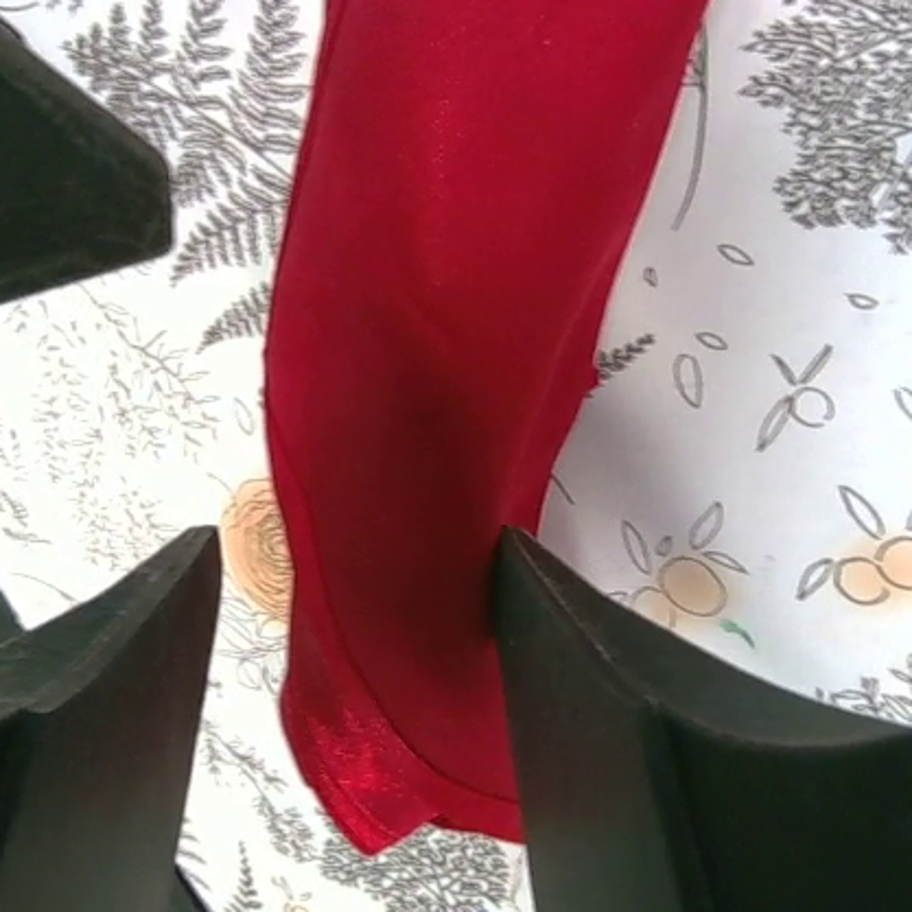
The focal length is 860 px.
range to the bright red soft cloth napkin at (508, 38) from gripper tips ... 0.085 m
